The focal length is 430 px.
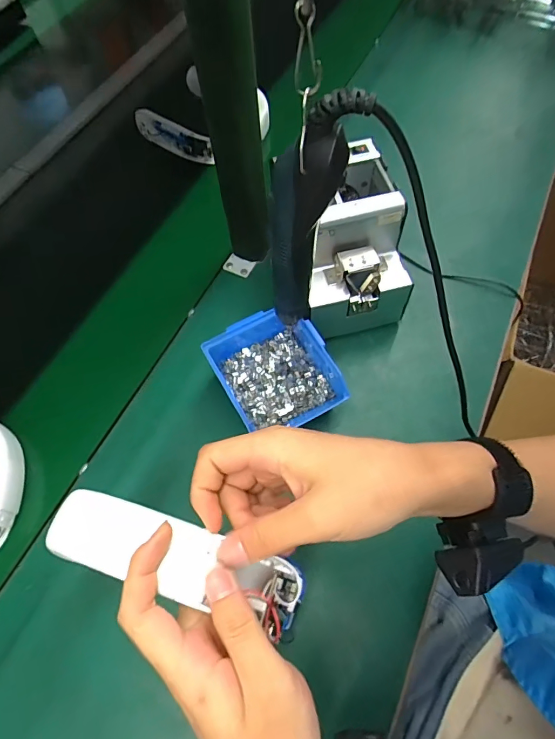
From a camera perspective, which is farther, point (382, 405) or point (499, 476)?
point (382, 405)

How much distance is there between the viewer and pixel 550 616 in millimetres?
482

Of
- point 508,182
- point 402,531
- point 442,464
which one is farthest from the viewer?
point 508,182

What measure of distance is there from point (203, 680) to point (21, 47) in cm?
141.3

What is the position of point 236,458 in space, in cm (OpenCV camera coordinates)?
(-2.6, 5.6, 27.0)

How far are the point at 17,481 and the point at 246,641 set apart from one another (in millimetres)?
378

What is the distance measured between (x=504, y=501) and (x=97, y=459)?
0.428 m

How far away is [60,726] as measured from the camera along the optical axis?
0.390 m

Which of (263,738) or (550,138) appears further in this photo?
(550,138)

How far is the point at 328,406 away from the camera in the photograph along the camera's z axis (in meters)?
0.491

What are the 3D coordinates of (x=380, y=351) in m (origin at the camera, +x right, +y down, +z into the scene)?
(0.134, -0.023, 0.558)

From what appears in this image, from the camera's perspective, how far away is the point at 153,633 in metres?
0.230

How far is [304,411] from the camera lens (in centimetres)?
49.8

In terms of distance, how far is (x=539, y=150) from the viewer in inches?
27.99

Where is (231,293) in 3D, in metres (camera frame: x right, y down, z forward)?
(-0.065, -0.107, 0.604)

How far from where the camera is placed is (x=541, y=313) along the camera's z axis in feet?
5.102

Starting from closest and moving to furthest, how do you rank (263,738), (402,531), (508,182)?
(263,738), (402,531), (508,182)

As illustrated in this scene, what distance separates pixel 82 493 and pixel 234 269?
1.306 ft

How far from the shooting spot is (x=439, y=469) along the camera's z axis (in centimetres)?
26.9

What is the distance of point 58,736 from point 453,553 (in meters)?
0.389

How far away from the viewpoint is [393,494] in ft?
0.821

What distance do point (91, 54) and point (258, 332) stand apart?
1826mm

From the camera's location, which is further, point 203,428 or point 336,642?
point 203,428
